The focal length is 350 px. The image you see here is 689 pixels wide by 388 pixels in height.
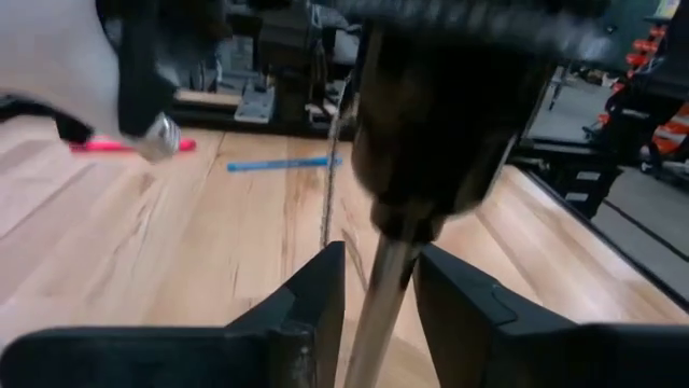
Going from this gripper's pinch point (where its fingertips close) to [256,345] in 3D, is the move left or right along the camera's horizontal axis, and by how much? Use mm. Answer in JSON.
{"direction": "left", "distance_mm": 19}

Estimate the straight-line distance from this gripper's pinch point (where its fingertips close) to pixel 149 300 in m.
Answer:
0.21

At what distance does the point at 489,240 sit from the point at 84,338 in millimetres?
386

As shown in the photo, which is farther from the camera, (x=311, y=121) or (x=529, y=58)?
(x=311, y=121)

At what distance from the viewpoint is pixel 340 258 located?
0.09 meters

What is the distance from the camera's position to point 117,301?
0.24 metres

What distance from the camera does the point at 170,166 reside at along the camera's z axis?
402mm

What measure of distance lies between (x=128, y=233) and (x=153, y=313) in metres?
0.10

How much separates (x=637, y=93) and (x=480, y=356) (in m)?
0.71

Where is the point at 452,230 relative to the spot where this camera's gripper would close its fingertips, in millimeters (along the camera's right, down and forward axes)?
(105, 18, 272)

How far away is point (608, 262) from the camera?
1.227 ft

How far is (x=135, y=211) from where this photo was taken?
32.1 centimetres

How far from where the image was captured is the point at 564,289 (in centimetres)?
32.4

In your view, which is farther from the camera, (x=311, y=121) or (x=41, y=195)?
(x=311, y=121)

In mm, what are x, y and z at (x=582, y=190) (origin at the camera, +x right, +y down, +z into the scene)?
(415, -11, 608)

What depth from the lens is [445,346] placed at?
80 mm

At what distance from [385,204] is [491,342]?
0.04 m

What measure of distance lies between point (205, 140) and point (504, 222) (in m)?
0.40

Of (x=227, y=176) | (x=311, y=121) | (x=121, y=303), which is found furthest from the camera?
(x=311, y=121)

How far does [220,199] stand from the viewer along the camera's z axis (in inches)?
14.26

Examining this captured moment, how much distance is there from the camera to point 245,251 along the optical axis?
301 millimetres

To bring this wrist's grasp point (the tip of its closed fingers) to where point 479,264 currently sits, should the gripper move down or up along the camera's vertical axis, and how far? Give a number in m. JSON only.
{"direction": "down", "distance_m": 0.047}

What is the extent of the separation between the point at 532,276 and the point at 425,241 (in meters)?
0.30

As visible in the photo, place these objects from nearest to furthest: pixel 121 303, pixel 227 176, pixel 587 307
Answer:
pixel 121 303 < pixel 587 307 < pixel 227 176

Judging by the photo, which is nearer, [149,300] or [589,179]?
[149,300]

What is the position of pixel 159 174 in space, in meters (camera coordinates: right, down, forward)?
(-0.208, -0.025, 0.385)

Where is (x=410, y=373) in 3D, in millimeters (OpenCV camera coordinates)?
(40, 113, 221)
